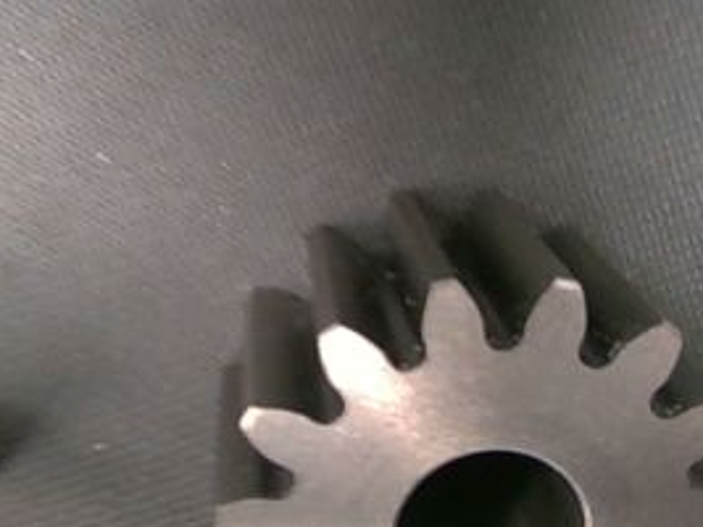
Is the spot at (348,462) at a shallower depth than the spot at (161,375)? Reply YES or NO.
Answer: YES
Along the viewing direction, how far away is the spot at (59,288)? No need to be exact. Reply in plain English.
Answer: The depth at the spot at (59,288) is 9 centimeters.
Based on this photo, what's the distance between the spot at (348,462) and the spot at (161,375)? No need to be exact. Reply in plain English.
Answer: Between the spot at (348,462) and the spot at (161,375), the distance is 3 centimeters.
